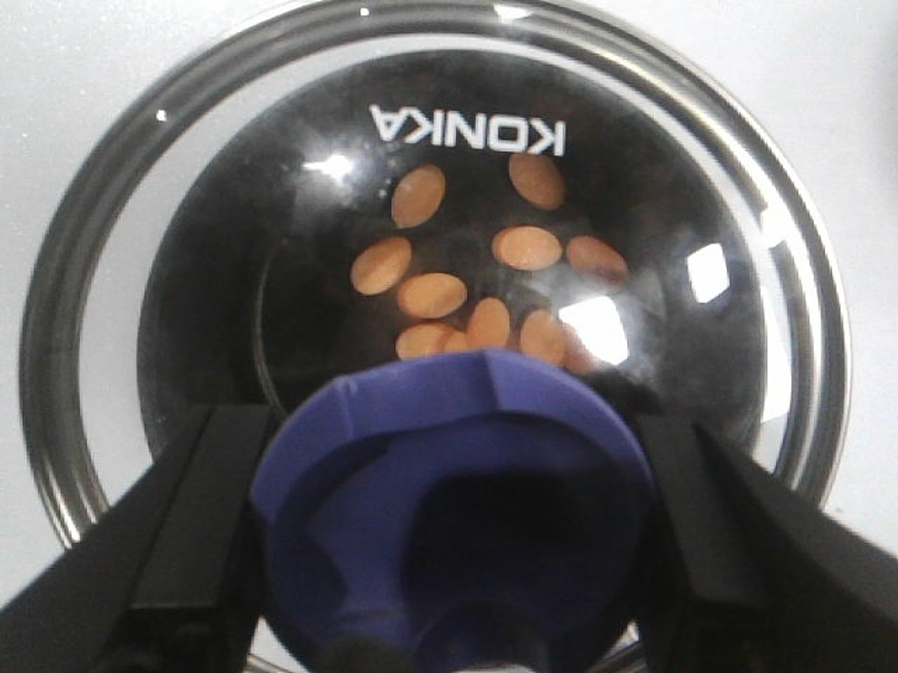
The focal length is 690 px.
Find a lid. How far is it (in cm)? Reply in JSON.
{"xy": [362, 185], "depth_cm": 17.7}
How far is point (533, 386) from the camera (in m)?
0.073
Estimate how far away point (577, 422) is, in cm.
7.4
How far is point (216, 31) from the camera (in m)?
0.263
